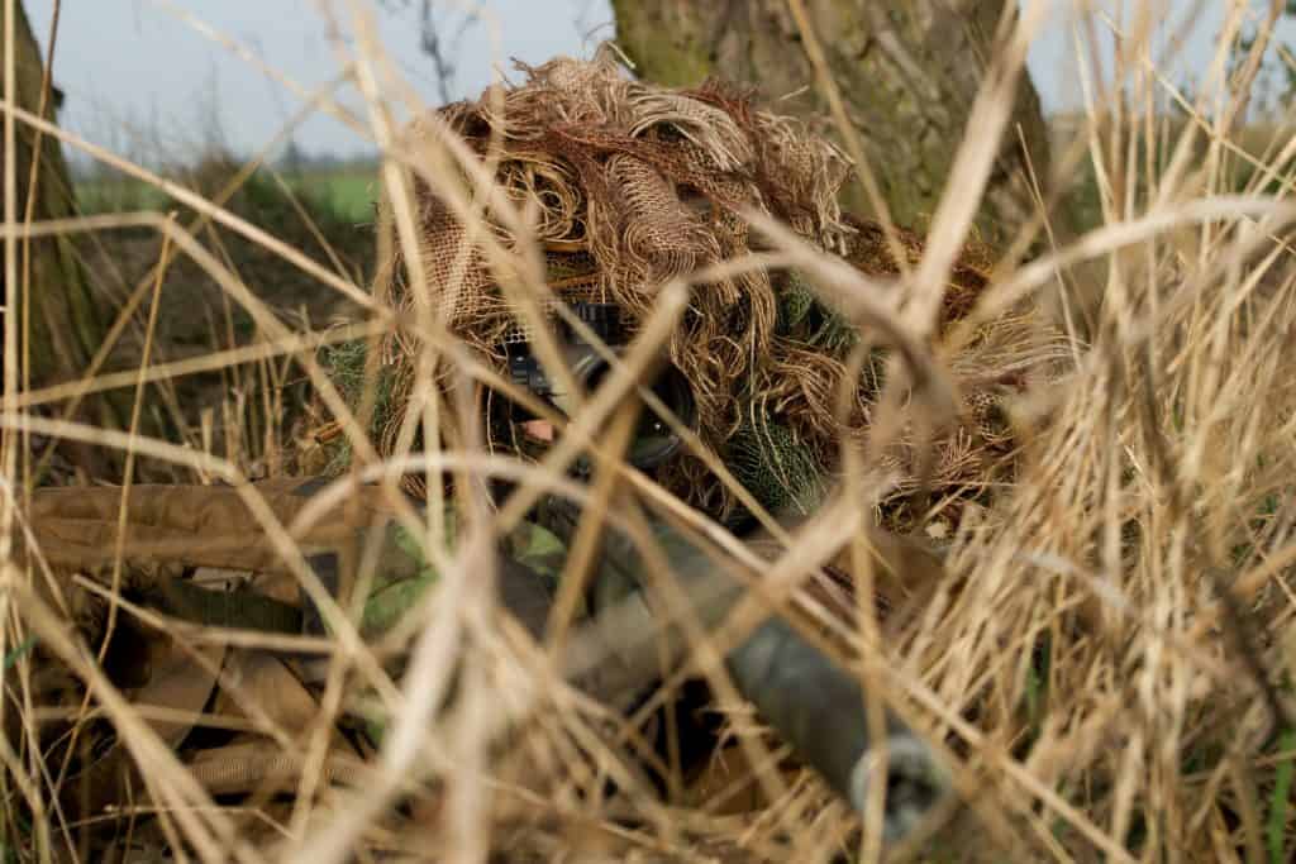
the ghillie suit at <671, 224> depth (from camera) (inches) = 42
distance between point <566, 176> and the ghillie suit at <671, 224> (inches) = 3
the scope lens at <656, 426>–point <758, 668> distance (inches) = 11
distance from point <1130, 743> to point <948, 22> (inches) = 36
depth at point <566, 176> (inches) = 42
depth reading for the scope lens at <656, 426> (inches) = 41
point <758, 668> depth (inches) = 30
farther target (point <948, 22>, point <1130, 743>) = point <948, 22>
